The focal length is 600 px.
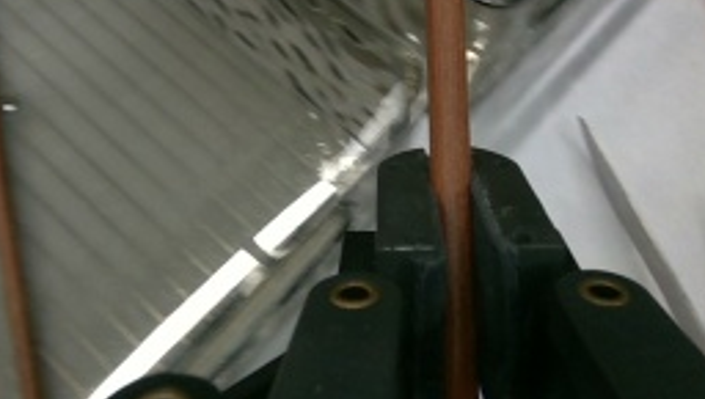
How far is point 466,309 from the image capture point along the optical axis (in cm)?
8.9

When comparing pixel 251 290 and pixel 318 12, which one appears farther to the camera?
pixel 251 290

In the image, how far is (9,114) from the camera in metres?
0.22

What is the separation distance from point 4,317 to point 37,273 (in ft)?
0.05

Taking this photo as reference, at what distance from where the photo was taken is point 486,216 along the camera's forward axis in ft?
0.28

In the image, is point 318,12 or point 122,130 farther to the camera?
point 122,130

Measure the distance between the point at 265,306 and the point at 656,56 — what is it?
0.18 meters

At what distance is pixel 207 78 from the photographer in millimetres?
228

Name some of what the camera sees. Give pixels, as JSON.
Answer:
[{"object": "chopstick", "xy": [444, 103]}]

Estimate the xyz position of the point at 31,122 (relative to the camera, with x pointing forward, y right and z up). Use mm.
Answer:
(221, -116, 28)

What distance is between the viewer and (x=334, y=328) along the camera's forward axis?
6.7cm

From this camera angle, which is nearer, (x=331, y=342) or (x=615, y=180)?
(x=331, y=342)

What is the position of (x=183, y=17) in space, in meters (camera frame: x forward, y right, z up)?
(0.237, -0.067, 0.073)

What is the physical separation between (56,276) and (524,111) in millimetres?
176

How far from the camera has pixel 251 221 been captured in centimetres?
21.1

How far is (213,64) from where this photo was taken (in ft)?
0.76

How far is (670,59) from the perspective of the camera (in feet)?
0.78
